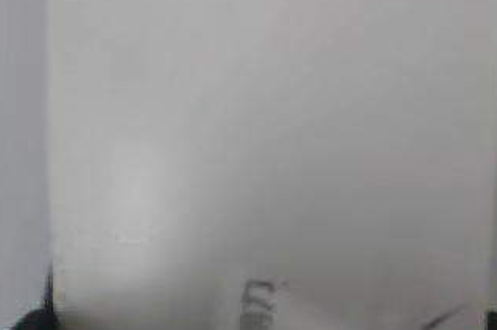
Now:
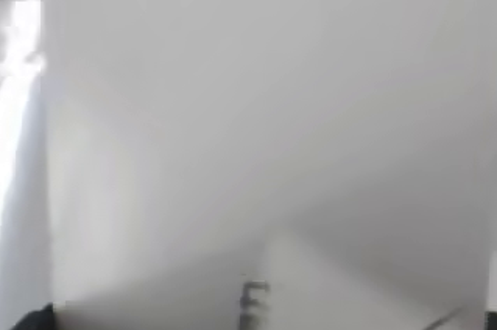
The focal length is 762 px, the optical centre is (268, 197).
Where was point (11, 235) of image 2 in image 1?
out of view
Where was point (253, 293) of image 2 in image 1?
moved
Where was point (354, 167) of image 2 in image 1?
out of view
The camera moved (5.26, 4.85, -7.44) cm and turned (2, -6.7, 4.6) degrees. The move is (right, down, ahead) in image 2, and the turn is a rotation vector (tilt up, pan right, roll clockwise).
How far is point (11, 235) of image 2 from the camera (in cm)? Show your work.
In image 1: out of view, so can't triangulate
Depth by eye ≈ 22.4 cm
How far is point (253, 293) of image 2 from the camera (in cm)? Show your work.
In image 1: it moved, so can't triangulate
Depth by eye ≈ 10.1 cm
